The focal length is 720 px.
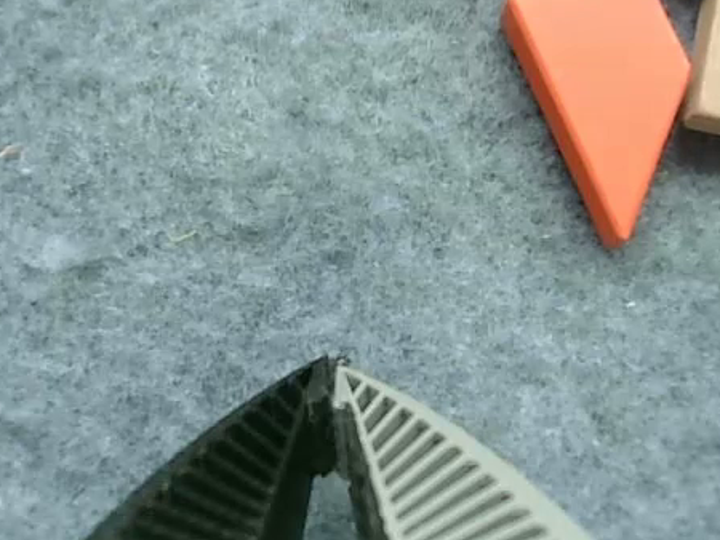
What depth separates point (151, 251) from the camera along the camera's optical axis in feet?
0.46

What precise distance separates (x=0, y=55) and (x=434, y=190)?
9.1 centimetres

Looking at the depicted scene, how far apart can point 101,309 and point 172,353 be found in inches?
0.64

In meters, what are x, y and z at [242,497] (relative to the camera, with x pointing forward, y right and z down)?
(0.095, -0.015, 0.030)

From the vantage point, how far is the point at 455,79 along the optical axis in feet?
0.45

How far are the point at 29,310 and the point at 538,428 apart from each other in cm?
9.8

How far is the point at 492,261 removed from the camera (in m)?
0.13

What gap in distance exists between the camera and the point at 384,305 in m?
0.13

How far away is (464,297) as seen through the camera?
5.23 inches

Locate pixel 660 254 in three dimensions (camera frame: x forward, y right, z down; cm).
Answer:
(13.2, 5.5, -0.3)

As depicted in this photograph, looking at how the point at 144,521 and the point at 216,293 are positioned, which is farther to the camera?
the point at 216,293

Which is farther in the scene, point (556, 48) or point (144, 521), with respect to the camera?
point (556, 48)

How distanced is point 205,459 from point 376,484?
0.080 ft

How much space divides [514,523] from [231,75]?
0.10 m

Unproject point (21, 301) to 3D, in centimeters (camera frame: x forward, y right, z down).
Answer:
(14.1, -6.5, 0.6)

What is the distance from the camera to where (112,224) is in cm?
14.0

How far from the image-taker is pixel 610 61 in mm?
127

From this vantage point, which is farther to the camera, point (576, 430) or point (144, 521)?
point (576, 430)

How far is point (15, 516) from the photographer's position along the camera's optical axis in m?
0.14

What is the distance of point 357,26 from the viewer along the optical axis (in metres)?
0.14

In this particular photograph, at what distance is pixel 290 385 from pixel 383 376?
0.02 m
